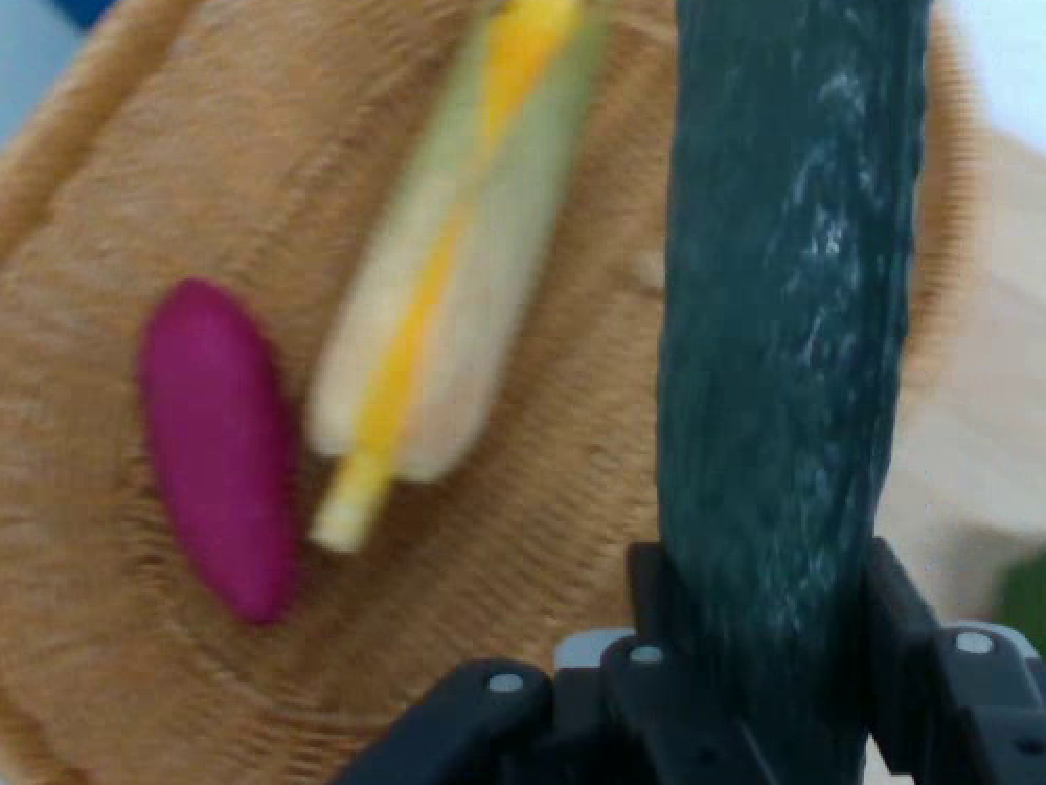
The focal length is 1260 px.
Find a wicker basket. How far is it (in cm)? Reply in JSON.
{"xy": [76, 639], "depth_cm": 41.3}
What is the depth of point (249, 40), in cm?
42.5
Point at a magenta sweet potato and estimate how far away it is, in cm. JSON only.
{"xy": [220, 446], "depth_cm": 39.5}
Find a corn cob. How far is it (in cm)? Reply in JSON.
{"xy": [442, 281], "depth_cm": 37.5}
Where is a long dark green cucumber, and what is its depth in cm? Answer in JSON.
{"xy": [789, 346], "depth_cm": 16.2}
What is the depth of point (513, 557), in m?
0.419
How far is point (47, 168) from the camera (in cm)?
40.1
